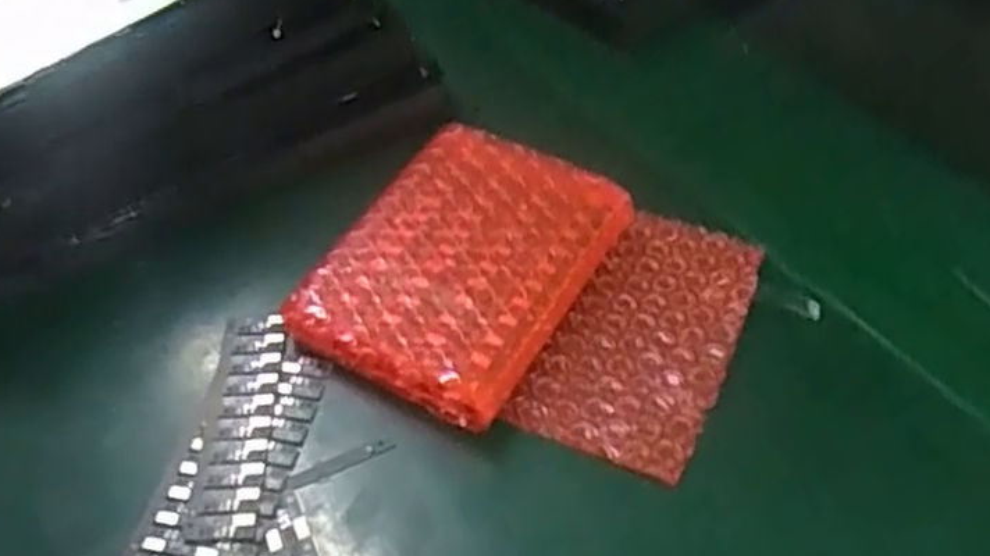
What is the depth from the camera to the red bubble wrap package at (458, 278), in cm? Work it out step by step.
Edge pixels: (533, 148), (372, 382)
Real size across the view ≈ 11.4 cm
Size in the image = √((533 - 372)² + (382 - 148)²) = 284 px
Focal length ≈ 930 px
Depth = focal length × real size / size in the image = 930 × 11.4 / 284 = 37.3 cm
